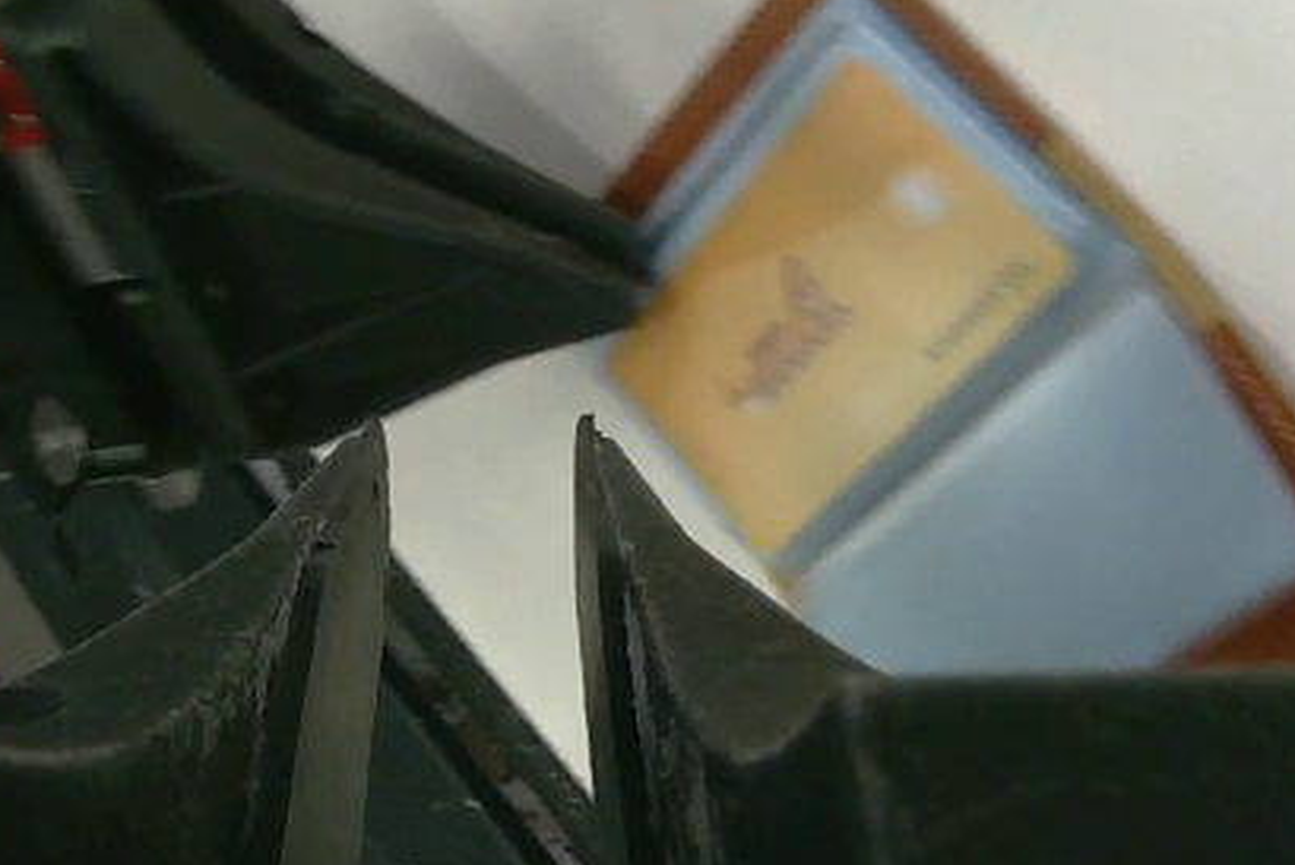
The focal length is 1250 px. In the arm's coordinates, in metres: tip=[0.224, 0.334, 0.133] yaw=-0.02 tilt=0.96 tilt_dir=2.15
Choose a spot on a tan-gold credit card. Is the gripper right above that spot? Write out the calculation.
Tan-gold credit card: at (872, 267)
Going straight down, the gripper lands at: (851, 346)
Error right in the image ~ 0.004 m
Error up in the image ~ 0.015 m
Image right, in the arm's axes = (cos(yaw), sin(yaw)) = (cos(-0.02), sin(-0.02)) = (1.000, -0.020)
Image up, in the arm's axes = (-sin(yaw), cos(yaw)) = (0.020, 1.000)
Move = error right * image right + error up * image up = 0.004 * (1.000, -0.020) + 0.015 * (0.020, 1.000) = (0.004, 0.015) m
Goal = tip + move = (0.224, 0.334) + (0.004, 0.015) = (0.228, 0.349) m
Length of the move = sqrt(0.004**2 + 0.015**2) = 0.016 m
Lined up (within 0.02 m)? 0.016 < 0.02, so yes
